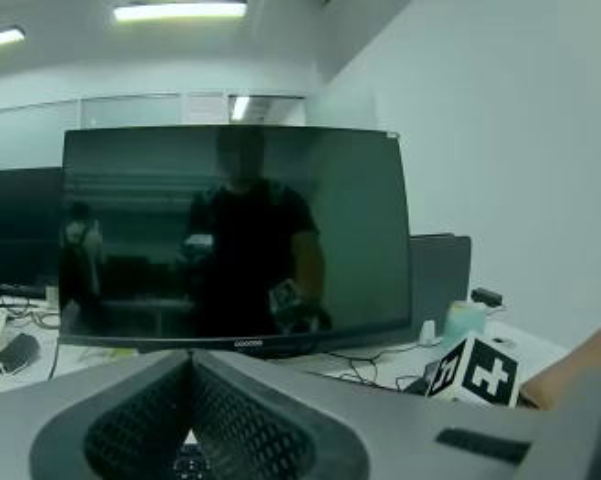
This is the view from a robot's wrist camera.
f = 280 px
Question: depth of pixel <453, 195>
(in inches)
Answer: Around 76.7 in.

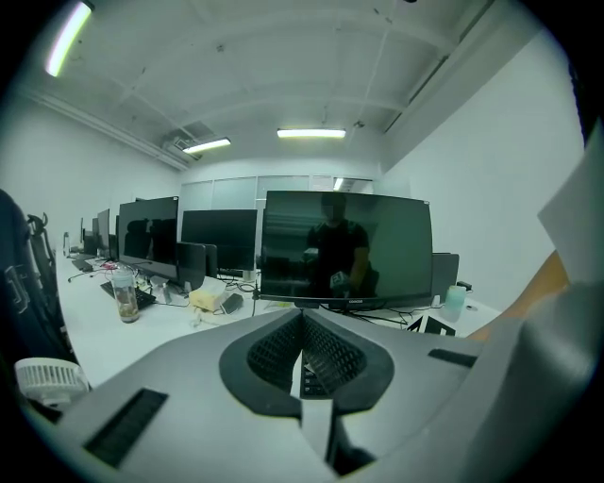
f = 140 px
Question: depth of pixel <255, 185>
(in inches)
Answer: Around 126.2 in.

